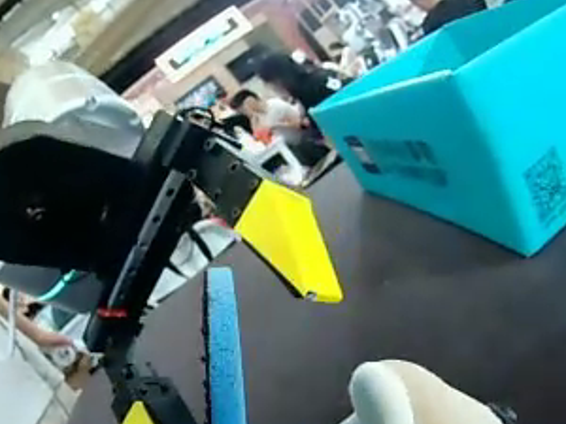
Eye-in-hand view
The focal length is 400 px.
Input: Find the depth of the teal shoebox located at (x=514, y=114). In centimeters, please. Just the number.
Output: 22.7
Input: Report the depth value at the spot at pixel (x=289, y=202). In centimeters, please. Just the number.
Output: 13.2
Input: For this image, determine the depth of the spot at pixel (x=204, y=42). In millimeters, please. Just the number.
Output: 6234
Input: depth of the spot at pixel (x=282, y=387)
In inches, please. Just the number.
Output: 12.0
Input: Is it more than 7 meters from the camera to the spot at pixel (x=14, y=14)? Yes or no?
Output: No
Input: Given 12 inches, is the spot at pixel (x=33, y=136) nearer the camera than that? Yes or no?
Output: Yes
